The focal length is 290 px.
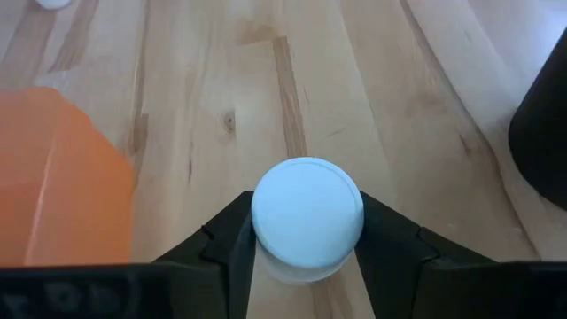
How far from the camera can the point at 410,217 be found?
0.150 metres

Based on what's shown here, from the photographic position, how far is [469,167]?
156mm

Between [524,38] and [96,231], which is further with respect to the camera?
[524,38]

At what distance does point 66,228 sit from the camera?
12.1cm

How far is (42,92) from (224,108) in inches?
3.83

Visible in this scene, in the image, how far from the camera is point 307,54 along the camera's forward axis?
20.7 cm

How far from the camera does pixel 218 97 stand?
0.203 m

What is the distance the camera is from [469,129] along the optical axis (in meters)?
0.165

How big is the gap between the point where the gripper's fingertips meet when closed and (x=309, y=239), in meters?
0.024

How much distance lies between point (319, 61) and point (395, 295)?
16.5 cm

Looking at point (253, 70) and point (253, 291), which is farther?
point (253, 70)

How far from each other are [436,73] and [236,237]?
0.570 ft

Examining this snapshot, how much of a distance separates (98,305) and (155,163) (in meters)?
0.167

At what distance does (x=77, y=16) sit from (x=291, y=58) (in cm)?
22.3

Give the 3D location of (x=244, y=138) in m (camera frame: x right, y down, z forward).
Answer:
(-0.024, -0.013, 0.186)

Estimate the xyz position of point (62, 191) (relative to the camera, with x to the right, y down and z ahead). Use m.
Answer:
(-0.093, 0.014, 0.121)

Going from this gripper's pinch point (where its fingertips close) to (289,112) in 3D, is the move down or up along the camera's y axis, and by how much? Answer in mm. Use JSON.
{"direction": "up", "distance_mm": 49}

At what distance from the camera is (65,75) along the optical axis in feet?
0.787

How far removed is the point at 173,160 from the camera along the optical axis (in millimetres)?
188

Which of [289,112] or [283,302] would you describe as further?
[289,112]

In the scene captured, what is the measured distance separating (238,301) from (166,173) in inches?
5.09

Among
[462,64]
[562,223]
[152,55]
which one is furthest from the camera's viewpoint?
[152,55]

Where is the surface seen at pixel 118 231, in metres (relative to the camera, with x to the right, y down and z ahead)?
(-0.090, 0.040, 0.158)

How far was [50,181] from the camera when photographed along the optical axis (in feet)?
0.379

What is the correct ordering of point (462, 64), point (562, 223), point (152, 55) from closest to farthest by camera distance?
point (562, 223), point (462, 64), point (152, 55)

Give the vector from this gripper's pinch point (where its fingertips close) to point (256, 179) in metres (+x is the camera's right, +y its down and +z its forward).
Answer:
(-0.026, -0.007, 0.064)

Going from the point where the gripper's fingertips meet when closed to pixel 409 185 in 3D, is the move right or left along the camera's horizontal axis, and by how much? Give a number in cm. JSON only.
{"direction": "right", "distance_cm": 5.9}
